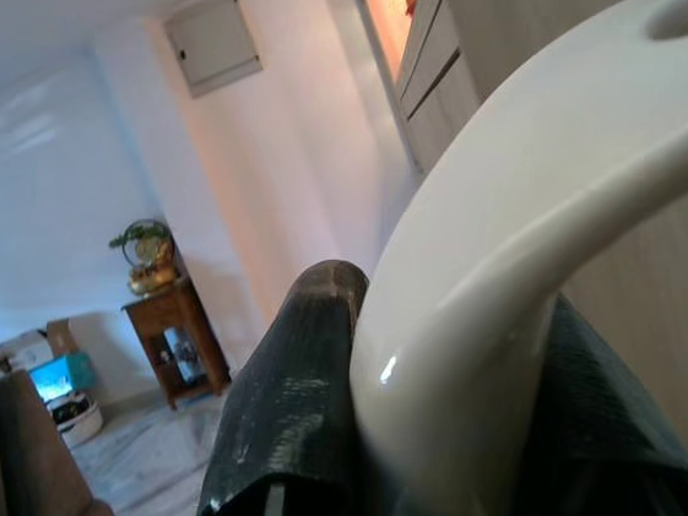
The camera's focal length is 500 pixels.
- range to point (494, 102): 7.2cm
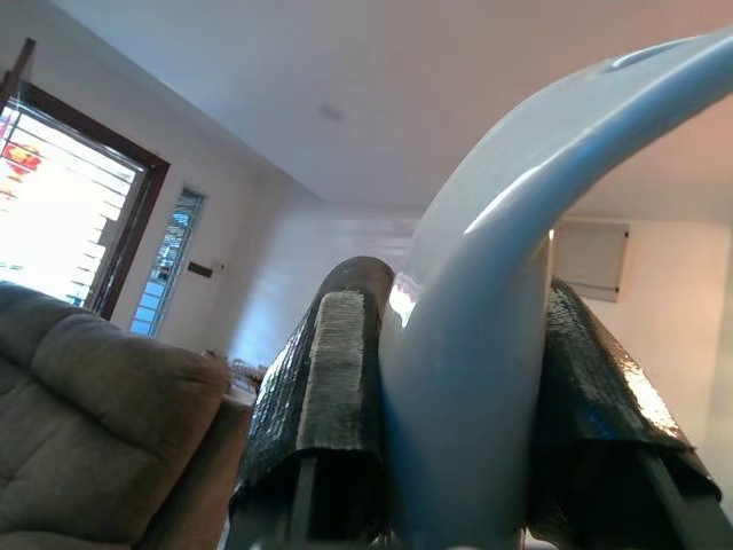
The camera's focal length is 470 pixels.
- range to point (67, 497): 84.1cm
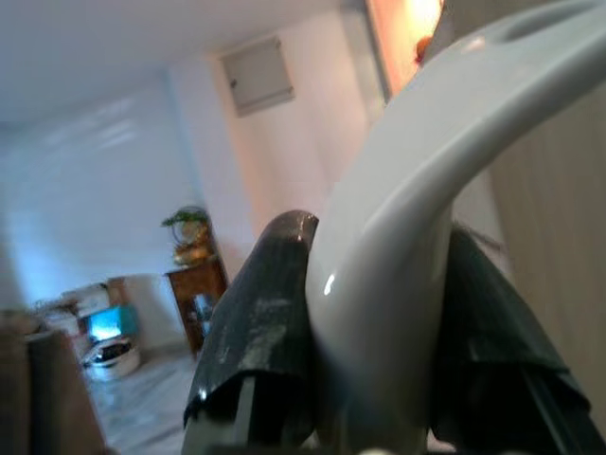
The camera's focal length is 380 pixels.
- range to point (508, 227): 78.9cm
